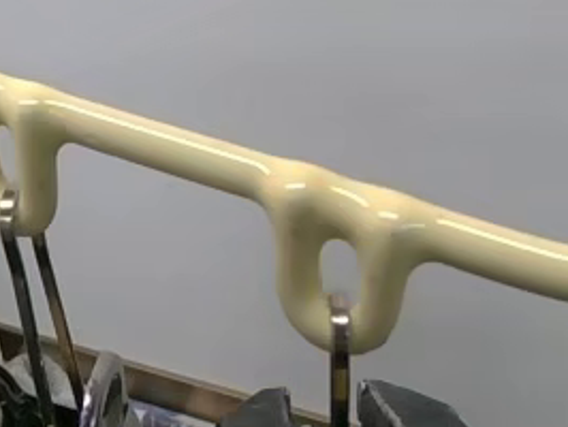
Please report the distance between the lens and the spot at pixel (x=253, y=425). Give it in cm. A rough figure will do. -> 8 cm
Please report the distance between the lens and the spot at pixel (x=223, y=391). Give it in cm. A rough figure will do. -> 112 cm
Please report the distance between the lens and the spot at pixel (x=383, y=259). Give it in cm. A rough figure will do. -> 9 cm
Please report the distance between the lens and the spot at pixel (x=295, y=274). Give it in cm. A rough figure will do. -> 10 cm
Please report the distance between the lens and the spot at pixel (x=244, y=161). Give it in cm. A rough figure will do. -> 10 cm
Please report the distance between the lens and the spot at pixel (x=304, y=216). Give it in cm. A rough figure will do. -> 9 cm
